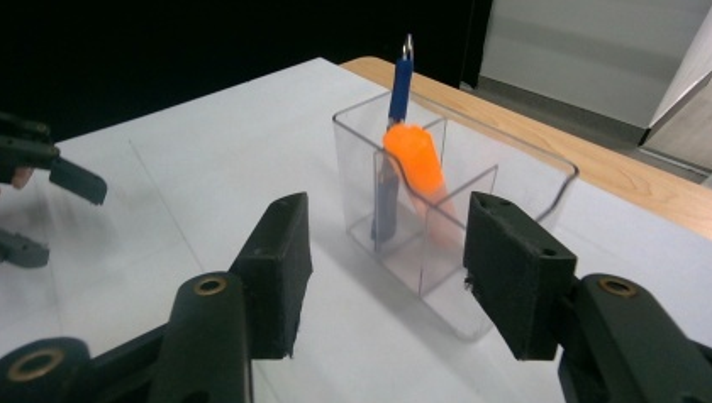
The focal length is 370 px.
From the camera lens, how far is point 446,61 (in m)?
1.362

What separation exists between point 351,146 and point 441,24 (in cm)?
126.6

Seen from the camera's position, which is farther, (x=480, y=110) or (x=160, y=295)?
(x=480, y=110)

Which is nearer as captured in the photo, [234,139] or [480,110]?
[234,139]

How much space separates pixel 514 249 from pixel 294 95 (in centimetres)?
44.2

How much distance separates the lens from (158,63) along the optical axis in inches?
33.51

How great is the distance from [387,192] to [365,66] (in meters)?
0.433

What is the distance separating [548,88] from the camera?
1.612 meters

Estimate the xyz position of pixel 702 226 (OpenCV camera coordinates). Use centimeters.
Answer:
(28.6, 2.0, 30.2)

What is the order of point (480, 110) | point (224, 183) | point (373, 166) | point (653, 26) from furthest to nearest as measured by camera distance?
point (653, 26)
point (480, 110)
point (224, 183)
point (373, 166)

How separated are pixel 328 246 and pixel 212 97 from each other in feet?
1.048

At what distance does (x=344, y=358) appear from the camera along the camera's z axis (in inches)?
8.49

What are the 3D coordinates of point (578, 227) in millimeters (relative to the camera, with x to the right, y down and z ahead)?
(171, 20, 281)

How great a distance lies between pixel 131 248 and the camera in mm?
292

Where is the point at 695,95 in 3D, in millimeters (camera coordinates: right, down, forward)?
(1580, -493, 1704)

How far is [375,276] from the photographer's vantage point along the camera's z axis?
0.259 meters

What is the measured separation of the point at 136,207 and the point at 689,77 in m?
1.922

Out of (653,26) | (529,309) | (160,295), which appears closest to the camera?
(529,309)

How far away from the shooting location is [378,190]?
0.218 m

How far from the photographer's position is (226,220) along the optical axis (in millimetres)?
310

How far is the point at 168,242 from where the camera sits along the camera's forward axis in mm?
294

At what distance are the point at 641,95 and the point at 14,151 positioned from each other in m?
1.738

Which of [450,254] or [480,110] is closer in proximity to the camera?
[450,254]
